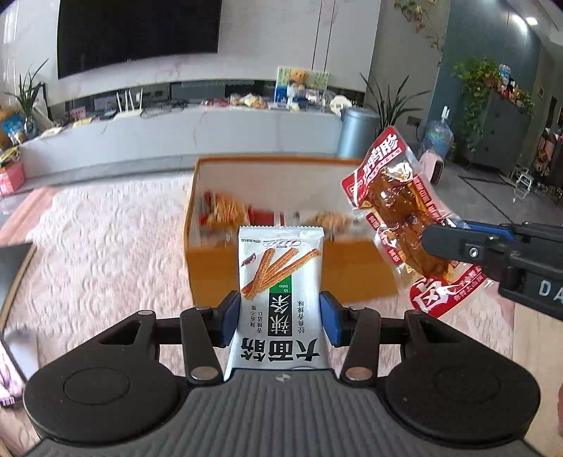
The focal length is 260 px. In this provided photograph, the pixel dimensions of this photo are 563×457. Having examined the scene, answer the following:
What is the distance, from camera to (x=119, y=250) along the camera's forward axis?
1.184ft

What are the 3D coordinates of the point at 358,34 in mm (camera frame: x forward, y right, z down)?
(1486, 567, -1508)

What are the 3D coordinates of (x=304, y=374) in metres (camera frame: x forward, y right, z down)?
(0.062, 0.006, 0.037)

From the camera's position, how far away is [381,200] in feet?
0.573

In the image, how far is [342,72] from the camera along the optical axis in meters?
1.693

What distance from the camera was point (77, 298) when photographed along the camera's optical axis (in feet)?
0.908

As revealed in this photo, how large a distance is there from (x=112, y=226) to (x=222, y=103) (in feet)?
5.025

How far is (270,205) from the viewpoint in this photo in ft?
1.499

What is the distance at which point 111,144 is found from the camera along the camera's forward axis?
138.4 centimetres

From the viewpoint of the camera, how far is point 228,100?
5.526ft

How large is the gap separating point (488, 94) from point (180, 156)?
2791 mm

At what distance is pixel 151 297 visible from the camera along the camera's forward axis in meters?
0.306

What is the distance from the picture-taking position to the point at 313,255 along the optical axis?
0.168m

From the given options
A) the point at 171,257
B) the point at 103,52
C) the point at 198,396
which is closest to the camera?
the point at 198,396

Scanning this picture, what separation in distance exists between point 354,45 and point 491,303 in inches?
77.57

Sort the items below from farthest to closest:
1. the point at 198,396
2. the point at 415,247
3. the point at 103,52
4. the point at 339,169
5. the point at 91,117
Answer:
1. the point at 91,117
2. the point at 103,52
3. the point at 339,169
4. the point at 415,247
5. the point at 198,396

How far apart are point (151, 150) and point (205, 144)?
0.369 meters

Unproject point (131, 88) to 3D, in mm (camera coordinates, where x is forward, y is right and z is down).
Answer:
(1377, -1042, -1006)

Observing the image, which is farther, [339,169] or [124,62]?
[124,62]

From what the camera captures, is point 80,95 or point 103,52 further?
point 80,95

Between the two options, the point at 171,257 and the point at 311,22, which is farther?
the point at 311,22

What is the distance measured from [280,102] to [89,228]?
1634 mm

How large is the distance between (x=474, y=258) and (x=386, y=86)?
7.397 ft
